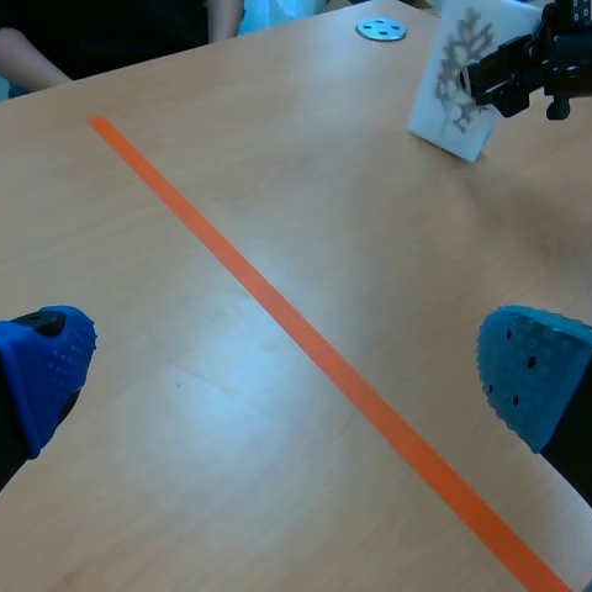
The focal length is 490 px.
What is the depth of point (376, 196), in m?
0.48
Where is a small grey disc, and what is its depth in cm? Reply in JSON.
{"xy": [380, 30], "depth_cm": 72.6}
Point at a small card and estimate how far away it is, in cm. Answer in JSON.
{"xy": [448, 117], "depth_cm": 51.9}
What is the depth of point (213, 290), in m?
0.40
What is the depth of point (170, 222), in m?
0.45
